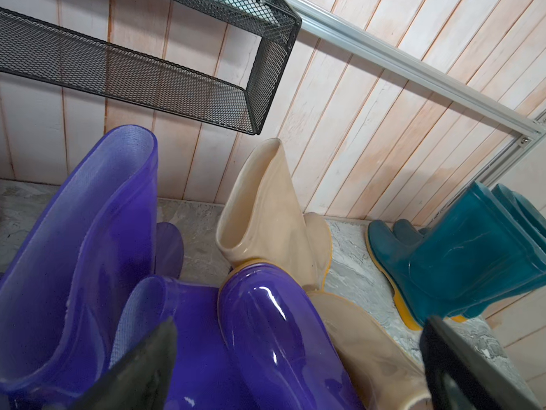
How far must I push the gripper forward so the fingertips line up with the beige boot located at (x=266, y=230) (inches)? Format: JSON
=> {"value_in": 6.1}
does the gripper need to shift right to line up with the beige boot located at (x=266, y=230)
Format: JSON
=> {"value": false}
